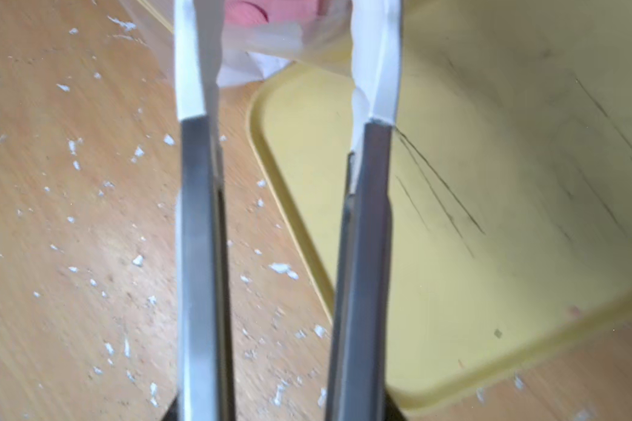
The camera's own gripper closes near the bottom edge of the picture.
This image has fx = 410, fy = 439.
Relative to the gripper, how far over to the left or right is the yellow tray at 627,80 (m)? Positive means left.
-0.216
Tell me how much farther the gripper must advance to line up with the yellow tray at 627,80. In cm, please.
18.7
